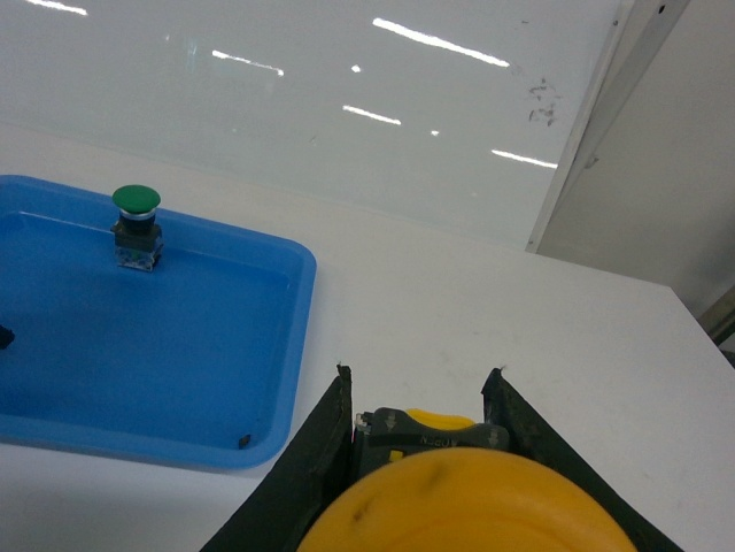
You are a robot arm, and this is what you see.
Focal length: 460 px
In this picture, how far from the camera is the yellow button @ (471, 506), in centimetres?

6.4 cm

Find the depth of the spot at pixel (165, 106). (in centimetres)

58.1 cm

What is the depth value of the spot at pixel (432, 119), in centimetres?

62.4 cm

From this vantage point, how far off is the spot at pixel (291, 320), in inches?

16.4 in

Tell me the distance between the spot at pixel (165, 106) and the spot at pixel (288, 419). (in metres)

0.455 m

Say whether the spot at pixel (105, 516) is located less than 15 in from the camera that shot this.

yes

